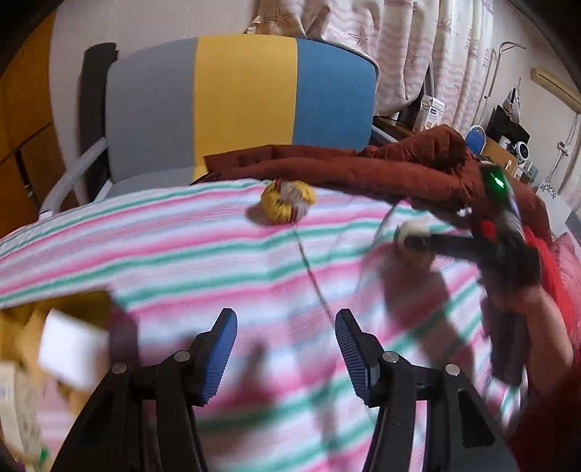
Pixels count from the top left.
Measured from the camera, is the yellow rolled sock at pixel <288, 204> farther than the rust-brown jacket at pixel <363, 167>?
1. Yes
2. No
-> 2. No
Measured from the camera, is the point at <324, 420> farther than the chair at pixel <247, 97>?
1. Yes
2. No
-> 2. No
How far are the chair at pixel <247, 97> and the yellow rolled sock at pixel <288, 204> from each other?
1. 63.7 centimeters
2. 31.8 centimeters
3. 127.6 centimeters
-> 1. 63.7 centimeters
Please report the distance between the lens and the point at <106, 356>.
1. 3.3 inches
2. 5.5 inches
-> 2. 5.5 inches
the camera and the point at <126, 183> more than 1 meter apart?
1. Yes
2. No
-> 2. No
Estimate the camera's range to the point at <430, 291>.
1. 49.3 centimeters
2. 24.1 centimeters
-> 2. 24.1 centimeters
